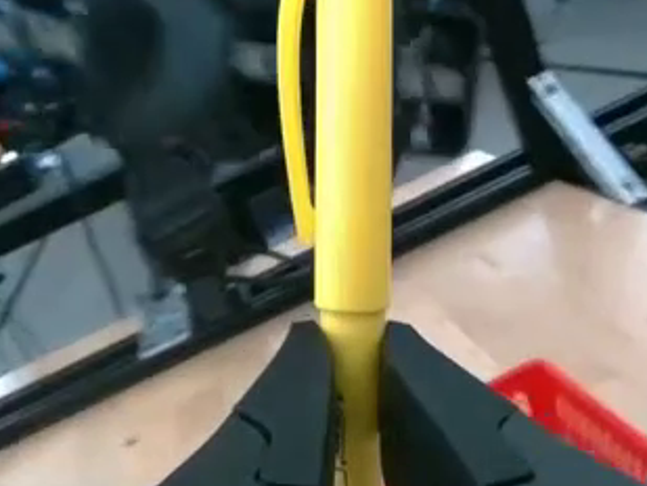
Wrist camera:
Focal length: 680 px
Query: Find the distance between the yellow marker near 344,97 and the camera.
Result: around 9.6 cm
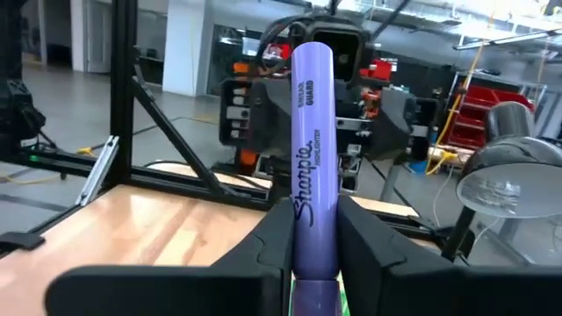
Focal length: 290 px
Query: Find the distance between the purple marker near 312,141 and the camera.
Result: around 10.4 cm
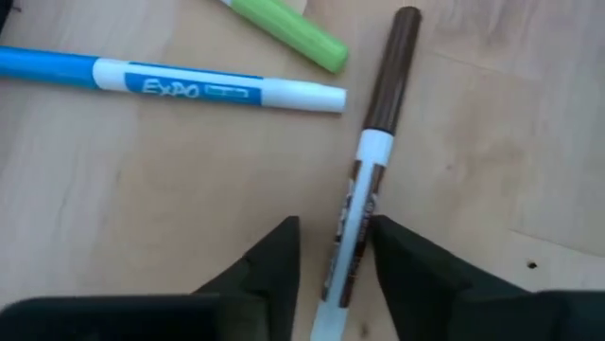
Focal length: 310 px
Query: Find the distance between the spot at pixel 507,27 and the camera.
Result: around 9.6 cm
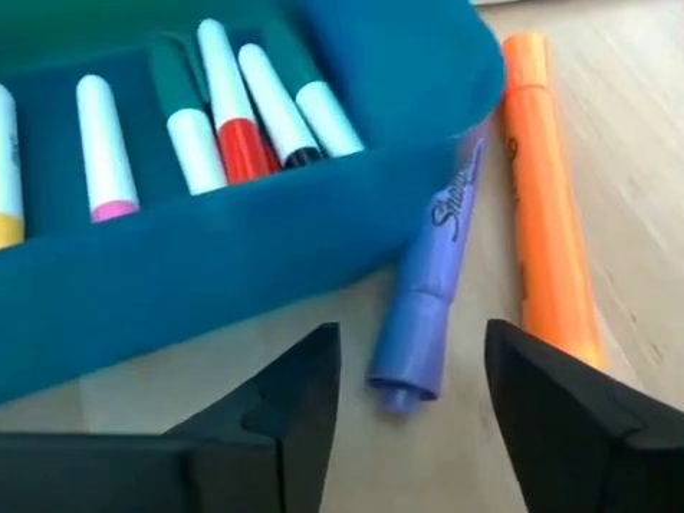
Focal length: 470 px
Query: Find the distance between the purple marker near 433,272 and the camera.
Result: around 12.2 cm
